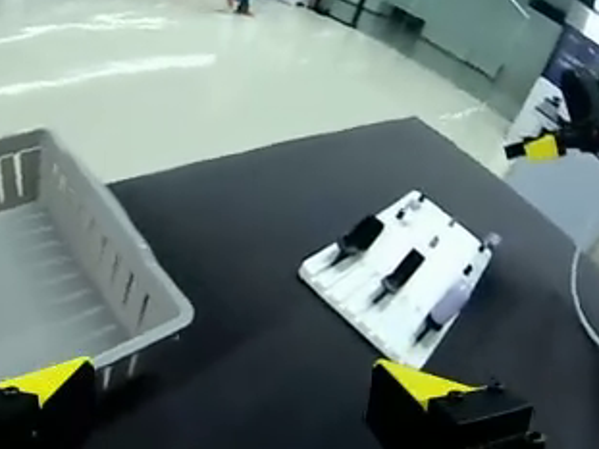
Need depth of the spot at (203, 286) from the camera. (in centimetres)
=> Close to 34.4 centimetres.
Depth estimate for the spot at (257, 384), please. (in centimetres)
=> Depth: 29.0 centimetres.
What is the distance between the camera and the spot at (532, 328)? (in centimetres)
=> 46.2 centimetres.
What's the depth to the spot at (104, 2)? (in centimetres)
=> About 341.5 centimetres from the camera.
